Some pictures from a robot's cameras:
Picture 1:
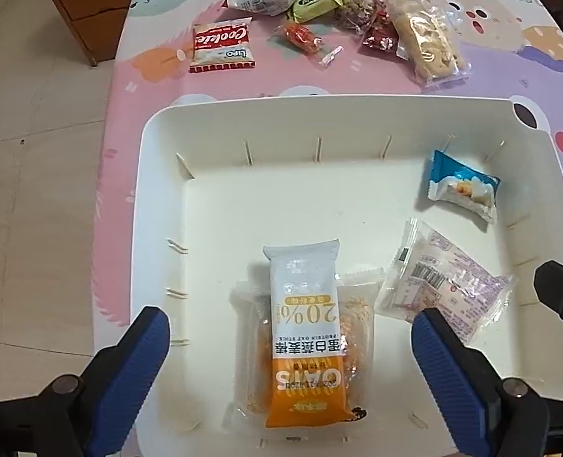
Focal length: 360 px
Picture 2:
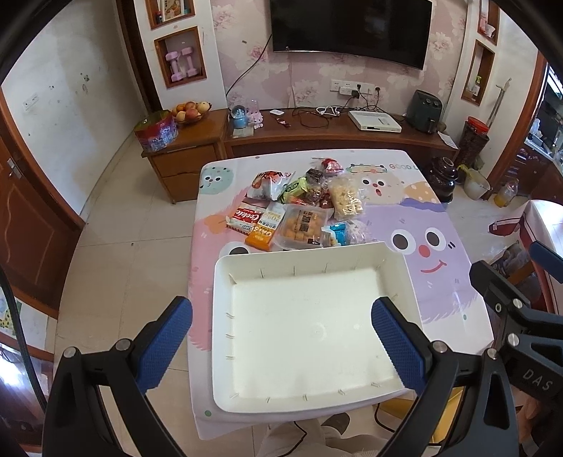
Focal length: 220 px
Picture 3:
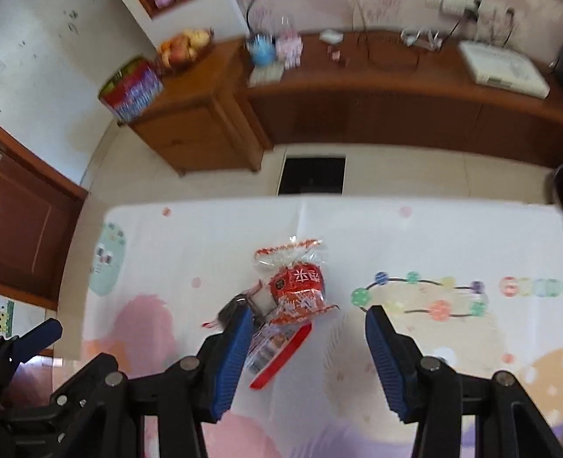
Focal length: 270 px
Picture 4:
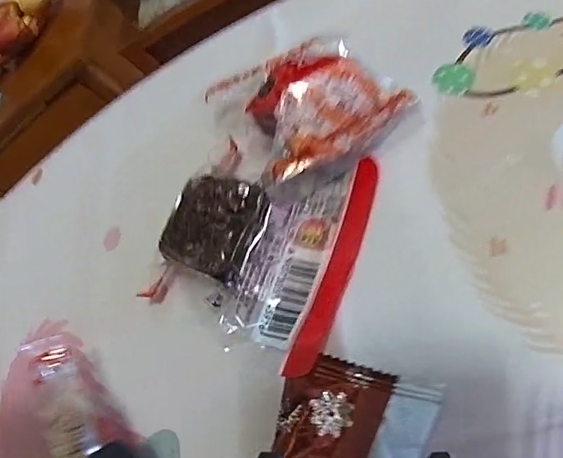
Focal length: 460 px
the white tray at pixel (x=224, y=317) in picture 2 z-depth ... 0.330 m
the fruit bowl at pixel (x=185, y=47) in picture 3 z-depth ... 0.782 m
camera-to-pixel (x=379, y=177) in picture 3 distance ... 0.984 m
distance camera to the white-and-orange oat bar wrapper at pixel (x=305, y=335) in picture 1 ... 0.212 m
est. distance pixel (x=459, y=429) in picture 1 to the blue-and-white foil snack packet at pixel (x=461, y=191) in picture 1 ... 0.238 m
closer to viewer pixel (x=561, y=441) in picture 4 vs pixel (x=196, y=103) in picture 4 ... Pixel (x=561, y=441) in picture 4
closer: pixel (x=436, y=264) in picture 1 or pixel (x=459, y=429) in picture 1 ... Pixel (x=459, y=429) in picture 1
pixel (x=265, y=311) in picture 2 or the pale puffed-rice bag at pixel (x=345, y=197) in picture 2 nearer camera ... Pixel (x=265, y=311) in picture 2
